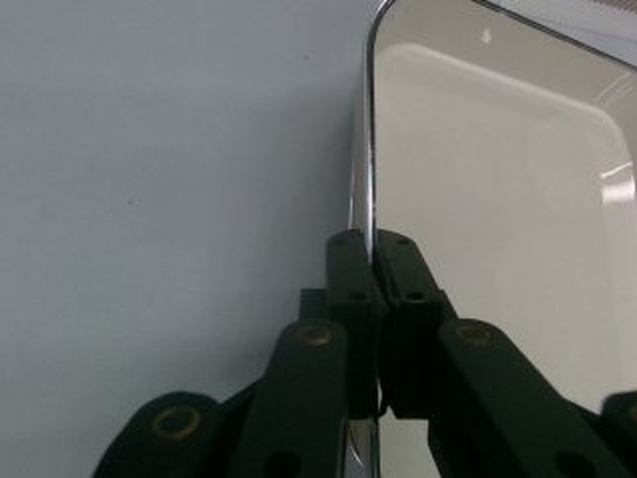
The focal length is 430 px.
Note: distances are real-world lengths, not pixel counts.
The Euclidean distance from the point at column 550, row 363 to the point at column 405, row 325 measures 12.6 cm.
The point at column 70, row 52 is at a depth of 13.2 cm.
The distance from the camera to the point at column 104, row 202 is 13.1 cm.
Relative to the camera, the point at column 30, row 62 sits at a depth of 12.9 cm.
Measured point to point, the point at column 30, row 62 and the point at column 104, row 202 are 4.6 cm apart.
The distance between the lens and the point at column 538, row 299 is 17.5 cm.
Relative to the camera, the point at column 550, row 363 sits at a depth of 17.2 cm.
